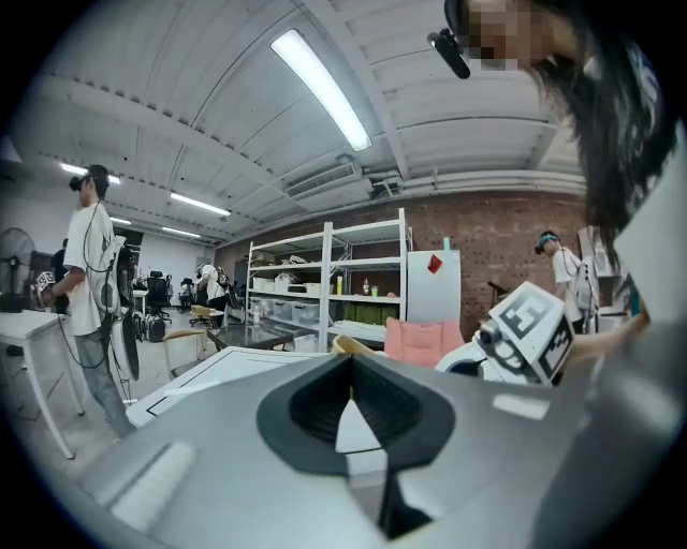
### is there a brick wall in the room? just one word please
yes

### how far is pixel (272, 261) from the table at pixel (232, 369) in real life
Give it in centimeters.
344

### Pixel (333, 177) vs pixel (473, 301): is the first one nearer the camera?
No

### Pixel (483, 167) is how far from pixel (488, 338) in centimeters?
304

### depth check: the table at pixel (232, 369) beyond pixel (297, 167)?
No

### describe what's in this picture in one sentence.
a fisheye view from a gripper shows a workshop-like room with a few people wearing headgear, white shelves, tables and a brick wall.

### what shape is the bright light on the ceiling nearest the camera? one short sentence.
it's a long, thin rectangle.

